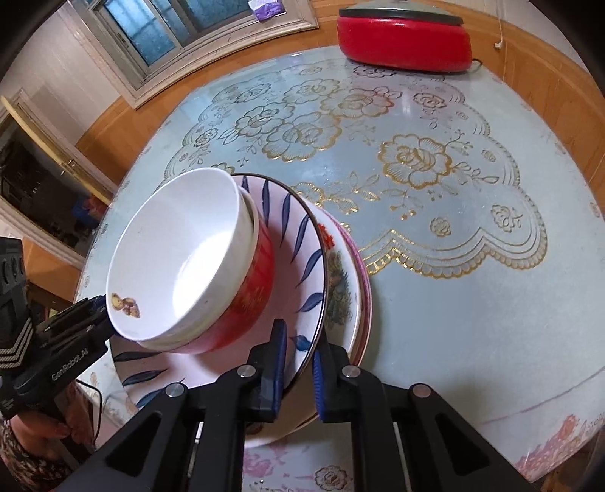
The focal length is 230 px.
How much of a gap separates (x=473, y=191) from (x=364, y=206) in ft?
0.40

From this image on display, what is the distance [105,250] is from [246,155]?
329 millimetres

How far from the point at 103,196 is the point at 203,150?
1.95 m

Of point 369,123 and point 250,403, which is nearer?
point 250,403

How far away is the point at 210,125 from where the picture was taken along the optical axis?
1.281 ft

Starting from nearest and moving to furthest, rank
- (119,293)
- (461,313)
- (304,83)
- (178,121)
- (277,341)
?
(277,341) < (119,293) < (461,313) < (304,83) < (178,121)

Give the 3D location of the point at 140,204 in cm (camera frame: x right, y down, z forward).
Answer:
(-29.0, -11.0, 34.9)

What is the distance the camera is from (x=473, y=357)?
127 millimetres

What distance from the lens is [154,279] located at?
137 millimetres

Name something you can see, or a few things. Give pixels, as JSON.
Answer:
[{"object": "red lidded pan", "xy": [405, 41]}]

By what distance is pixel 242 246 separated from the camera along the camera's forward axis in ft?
0.31

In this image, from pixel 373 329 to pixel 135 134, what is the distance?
217.9 centimetres

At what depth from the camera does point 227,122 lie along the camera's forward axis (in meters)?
0.37

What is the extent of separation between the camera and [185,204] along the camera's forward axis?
0.447 feet

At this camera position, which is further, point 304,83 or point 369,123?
point 304,83

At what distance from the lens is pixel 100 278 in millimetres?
309

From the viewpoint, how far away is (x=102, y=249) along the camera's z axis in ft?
1.13

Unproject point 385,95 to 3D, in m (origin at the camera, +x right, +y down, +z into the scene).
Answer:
(0.142, -0.271, 0.281)
